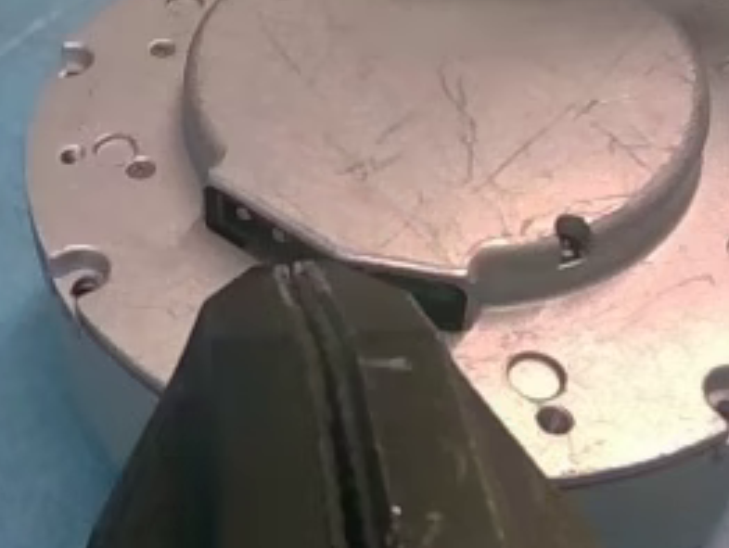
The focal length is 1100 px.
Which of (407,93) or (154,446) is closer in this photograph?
(154,446)

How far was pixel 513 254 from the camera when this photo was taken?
4.18 inches

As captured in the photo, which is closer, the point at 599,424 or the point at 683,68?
the point at 599,424

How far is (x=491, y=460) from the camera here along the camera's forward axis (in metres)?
0.07

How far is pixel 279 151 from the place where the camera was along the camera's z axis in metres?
0.11

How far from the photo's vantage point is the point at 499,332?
106 mm

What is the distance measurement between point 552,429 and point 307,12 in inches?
2.23

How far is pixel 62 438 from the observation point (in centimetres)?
14.1

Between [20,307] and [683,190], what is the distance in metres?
0.09

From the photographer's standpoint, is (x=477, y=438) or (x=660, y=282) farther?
(x=660, y=282)

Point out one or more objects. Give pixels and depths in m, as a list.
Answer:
- lid (446, 121): 0.117 m

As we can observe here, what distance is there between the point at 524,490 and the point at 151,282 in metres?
0.05

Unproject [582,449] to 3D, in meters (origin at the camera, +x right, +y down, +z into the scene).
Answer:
(0.018, 0.015, 0.101)

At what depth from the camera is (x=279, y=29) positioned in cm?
12.6

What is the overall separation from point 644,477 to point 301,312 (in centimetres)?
3.6

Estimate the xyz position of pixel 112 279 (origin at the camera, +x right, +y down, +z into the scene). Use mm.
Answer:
(-26, 1, 110)

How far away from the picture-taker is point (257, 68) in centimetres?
12.2

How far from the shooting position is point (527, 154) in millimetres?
113
